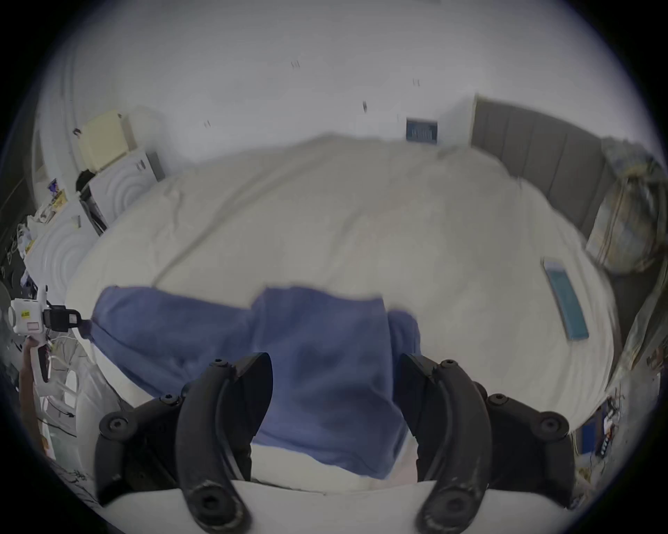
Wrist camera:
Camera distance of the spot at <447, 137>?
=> approx. 83.2cm
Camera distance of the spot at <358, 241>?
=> approx. 31.8cm
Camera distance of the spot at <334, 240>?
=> approx. 32.7cm
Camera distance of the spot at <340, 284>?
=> approx. 26.6cm
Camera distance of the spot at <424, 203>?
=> approx. 38.4cm
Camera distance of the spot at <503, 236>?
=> approx. 29.4cm
